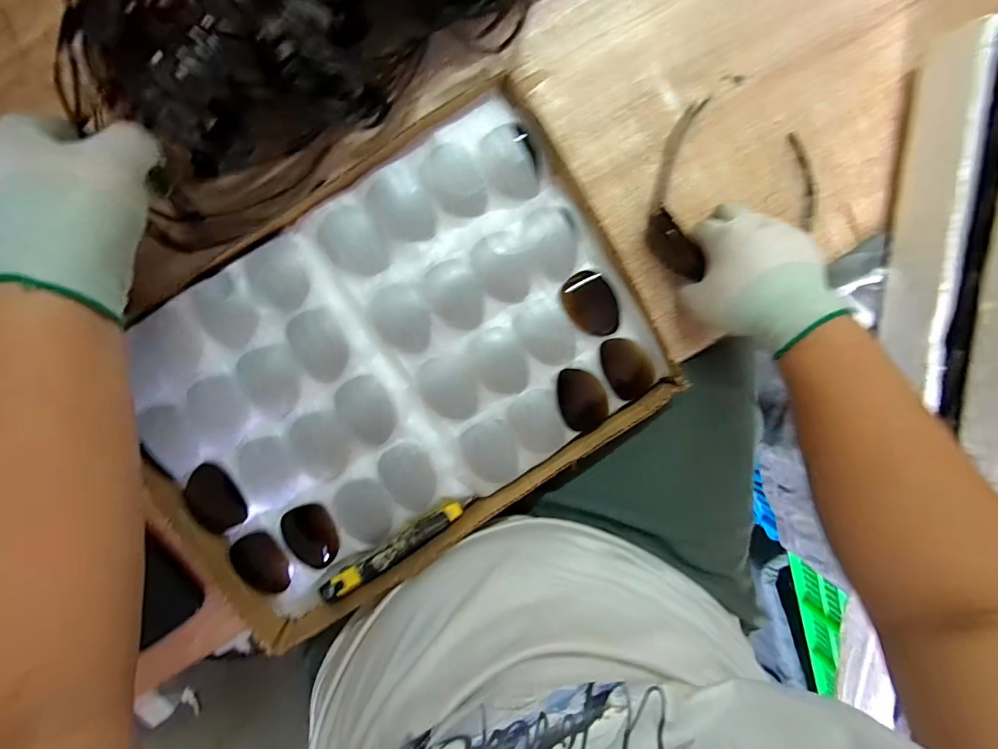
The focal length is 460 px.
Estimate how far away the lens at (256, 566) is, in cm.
42.6
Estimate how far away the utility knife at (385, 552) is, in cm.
40.3
